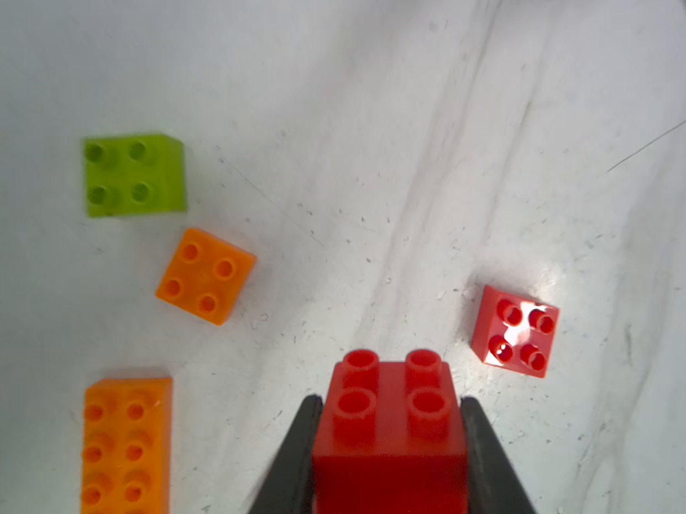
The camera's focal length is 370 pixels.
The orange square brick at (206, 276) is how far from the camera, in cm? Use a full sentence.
Along the camera's viewing axis, the orange square brick at (206, 276) is 15.9 centimeters out.
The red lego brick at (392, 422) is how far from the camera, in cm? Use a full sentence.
Along the camera's viewing axis, the red lego brick at (392, 422) is 7.6 centimeters out.
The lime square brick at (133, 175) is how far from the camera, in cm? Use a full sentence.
Along the camera's viewing axis, the lime square brick at (133, 175) is 14.6 centimeters out.
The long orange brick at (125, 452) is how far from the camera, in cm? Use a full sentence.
Along the camera's viewing axis, the long orange brick at (125, 452) is 15.2 centimeters out.
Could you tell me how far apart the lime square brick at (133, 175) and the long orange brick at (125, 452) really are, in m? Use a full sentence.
The long orange brick at (125, 452) lies at a distance from the lime square brick at (133, 175) of about 0.106 meters.
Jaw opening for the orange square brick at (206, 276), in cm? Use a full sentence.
The breadth of the orange square brick at (206, 276) is about 3.0 centimeters.
